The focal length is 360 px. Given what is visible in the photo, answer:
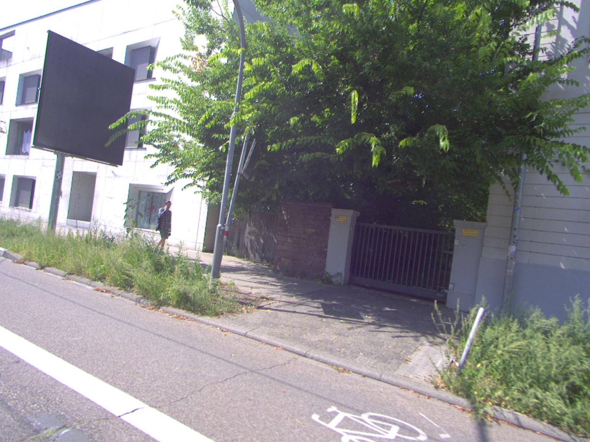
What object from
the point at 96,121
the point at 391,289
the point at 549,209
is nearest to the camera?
the point at 549,209

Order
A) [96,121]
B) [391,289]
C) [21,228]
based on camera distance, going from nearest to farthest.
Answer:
1. [391,289]
2. [96,121]
3. [21,228]

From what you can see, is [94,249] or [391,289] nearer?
[94,249]

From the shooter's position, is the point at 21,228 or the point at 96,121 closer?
the point at 96,121

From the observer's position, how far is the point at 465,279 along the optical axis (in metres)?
8.43

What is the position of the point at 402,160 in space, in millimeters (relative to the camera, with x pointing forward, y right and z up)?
(6971, 2042, 1105)

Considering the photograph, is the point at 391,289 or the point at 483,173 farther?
the point at 391,289

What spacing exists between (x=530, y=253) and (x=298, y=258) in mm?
5759

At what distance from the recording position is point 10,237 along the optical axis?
11.6 meters

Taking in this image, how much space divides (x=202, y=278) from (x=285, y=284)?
2281 millimetres

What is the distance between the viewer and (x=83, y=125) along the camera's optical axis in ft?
35.5

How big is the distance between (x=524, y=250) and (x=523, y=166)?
1719 millimetres

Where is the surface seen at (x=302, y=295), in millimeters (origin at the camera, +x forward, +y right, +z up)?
(8196, 163, -1635)

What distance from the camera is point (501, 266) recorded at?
26.3ft

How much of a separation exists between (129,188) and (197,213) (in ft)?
16.4

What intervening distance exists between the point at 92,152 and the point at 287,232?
20.9 ft

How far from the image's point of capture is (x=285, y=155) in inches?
346

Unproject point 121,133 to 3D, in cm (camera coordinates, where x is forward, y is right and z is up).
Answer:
(1116, -530, 256)

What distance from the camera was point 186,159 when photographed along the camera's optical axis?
36.5ft

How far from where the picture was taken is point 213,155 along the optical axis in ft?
28.0

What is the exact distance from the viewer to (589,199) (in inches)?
290

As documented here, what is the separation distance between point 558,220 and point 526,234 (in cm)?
62

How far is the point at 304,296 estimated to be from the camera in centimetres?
815
